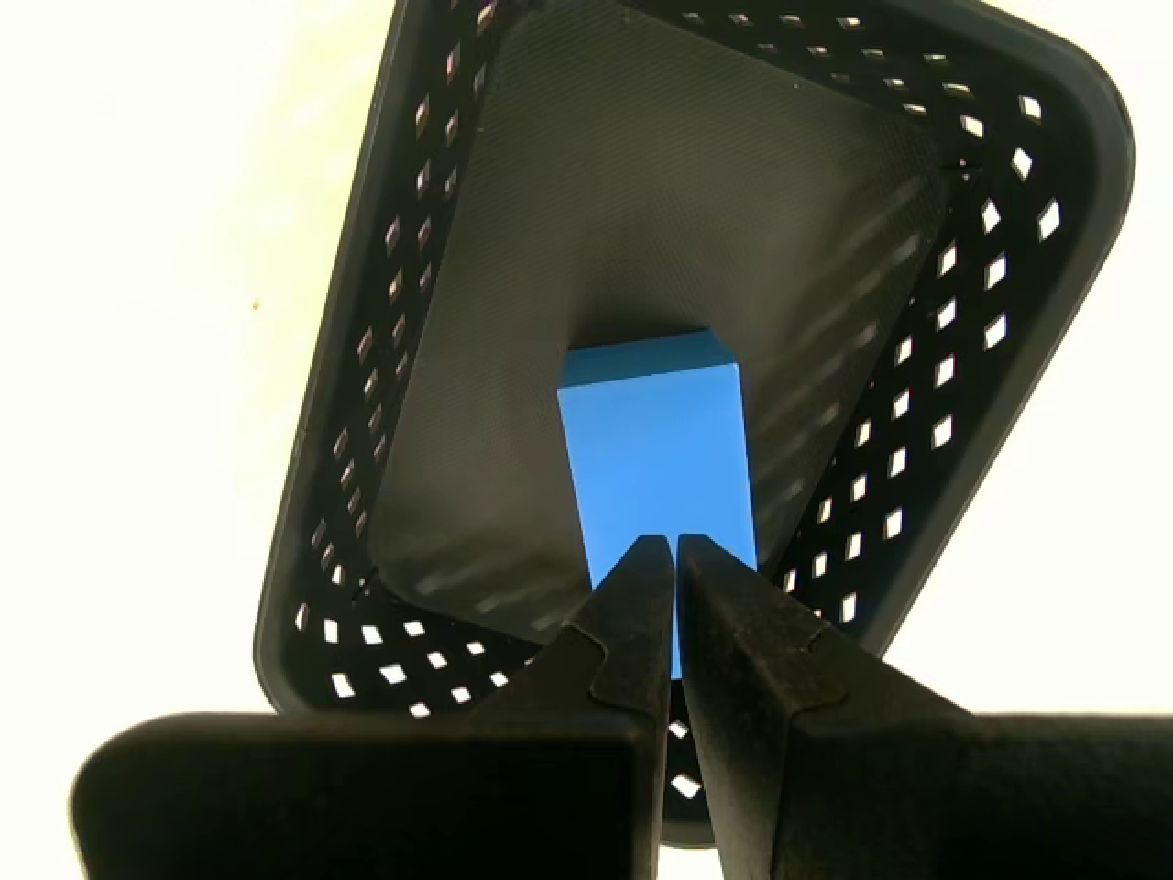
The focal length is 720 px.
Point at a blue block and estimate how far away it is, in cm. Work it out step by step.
Location: (653, 420)
Endpoints: (571, 469), (745, 446)
Size in pixels = √((745 − 571)² + (469 − 446)²) = 176 px
True size ≈ 3.9 cm
Depth = focal length × true size ÷ size in pixels = 720 × 3.9 ÷ 176 = 16.0 cm
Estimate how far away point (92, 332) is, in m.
0.20
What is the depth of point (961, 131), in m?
0.17
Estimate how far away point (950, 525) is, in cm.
15.6
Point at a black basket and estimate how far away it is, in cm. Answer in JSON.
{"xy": [873, 191], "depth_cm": 18.4}
